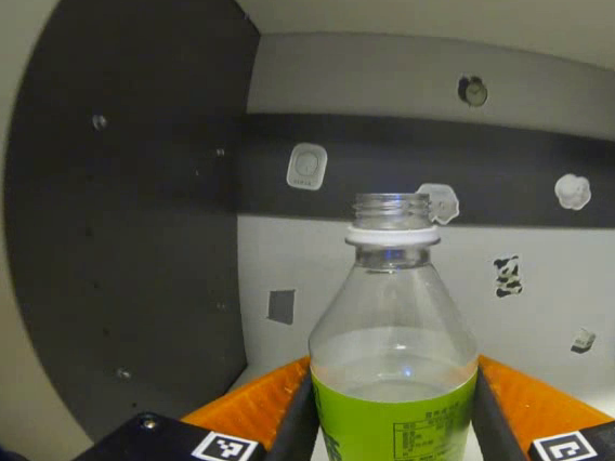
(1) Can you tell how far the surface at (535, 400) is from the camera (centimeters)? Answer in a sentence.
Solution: The z-distance from the camera to the surface at (535, 400) is 8.3 centimeters.
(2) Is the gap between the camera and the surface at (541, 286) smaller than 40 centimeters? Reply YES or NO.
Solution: YES
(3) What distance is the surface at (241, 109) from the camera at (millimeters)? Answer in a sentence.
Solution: Measured from the camera, the surface at (241, 109) is 327 millimeters away.
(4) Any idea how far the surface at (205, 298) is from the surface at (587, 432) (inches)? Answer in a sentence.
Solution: A straight line from the surface at (205, 298) to the surface at (587, 432) would be 11.2 inches long.
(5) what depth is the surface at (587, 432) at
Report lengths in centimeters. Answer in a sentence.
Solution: The distance between the lens and the surface at (587, 432) is 5.2 centimeters.
